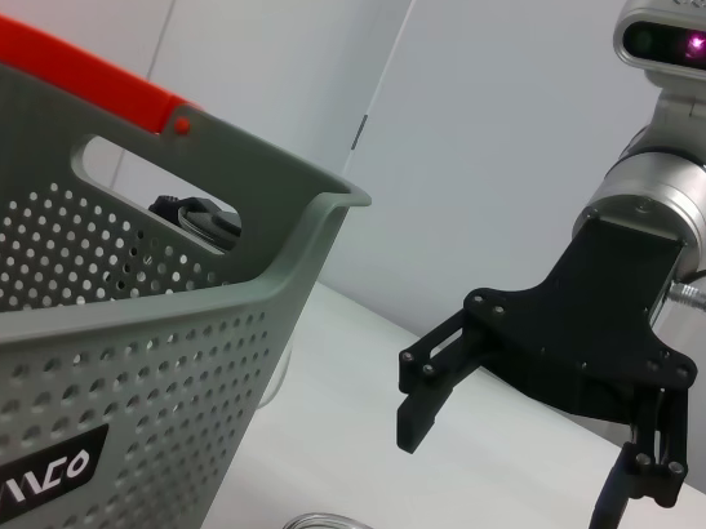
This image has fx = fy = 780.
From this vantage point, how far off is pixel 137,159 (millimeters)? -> I'd say 614 mm.
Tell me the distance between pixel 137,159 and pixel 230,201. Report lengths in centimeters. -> My estimate is 24.9 cm.
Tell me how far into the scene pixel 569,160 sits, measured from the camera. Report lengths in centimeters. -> It's about 87.4 cm away.
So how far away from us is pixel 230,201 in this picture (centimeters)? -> Close to 39.5 cm.
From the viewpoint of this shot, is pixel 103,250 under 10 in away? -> No.
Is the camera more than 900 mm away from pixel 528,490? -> No.
